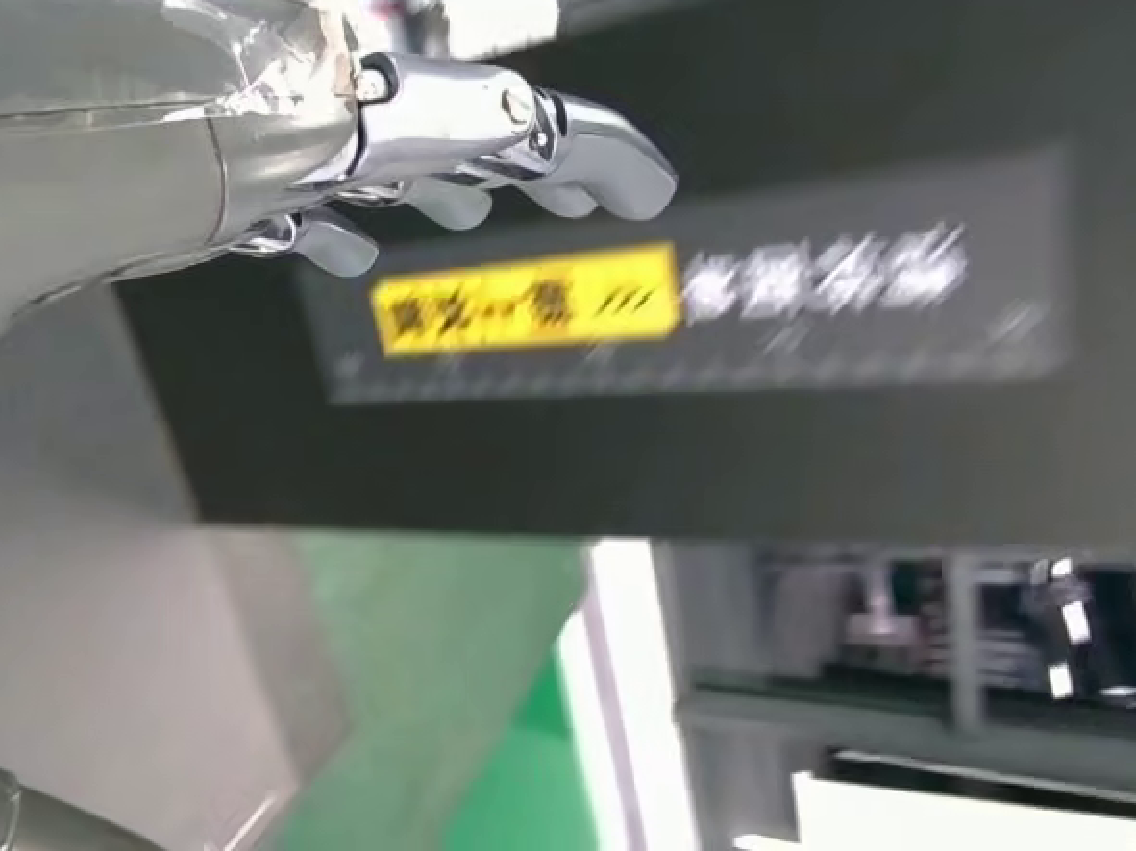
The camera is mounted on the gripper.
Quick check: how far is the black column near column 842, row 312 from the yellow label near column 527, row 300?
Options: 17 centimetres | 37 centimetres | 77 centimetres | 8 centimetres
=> 8 centimetres
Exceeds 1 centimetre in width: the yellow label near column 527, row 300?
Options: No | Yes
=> Yes
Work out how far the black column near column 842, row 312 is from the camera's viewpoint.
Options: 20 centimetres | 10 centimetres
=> 20 centimetres
